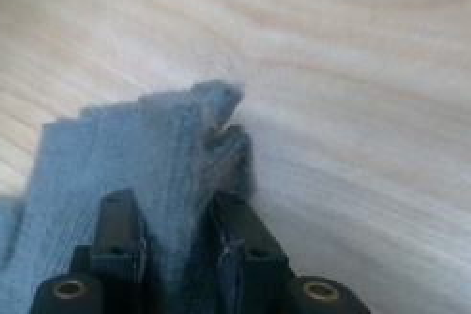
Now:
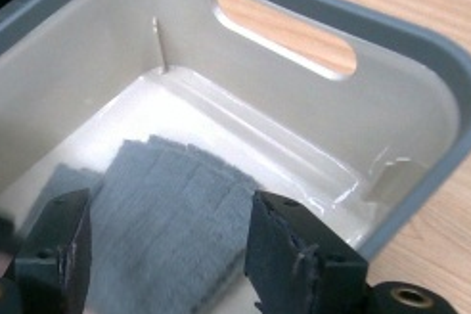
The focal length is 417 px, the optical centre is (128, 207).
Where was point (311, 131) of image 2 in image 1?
out of view
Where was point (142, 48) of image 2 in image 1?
out of view
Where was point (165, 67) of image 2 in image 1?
out of view
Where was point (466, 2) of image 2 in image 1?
out of view
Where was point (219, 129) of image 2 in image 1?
out of view
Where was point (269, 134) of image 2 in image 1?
out of view
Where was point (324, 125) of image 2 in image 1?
out of view
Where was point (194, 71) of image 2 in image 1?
out of view
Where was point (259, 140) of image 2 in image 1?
out of view
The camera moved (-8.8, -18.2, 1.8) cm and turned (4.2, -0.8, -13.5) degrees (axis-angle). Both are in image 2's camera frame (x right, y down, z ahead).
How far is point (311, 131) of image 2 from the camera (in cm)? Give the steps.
Same point in image 1: out of view, so can't triangulate
Depth ~ 22.8 cm
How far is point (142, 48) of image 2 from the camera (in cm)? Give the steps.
Same point in image 1: out of view, so can't triangulate
Depth ~ 26.8 cm
